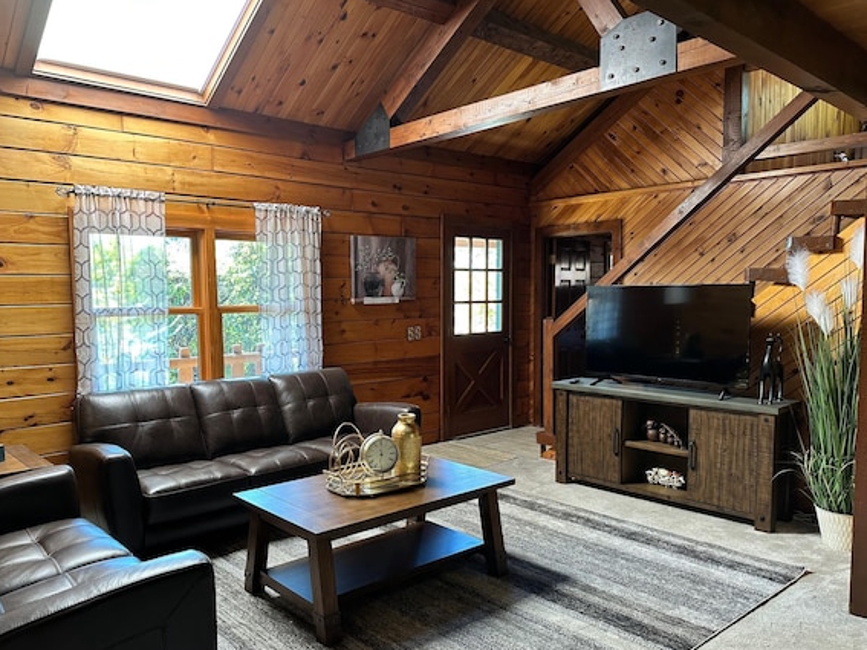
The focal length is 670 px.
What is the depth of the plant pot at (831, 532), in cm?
358.8
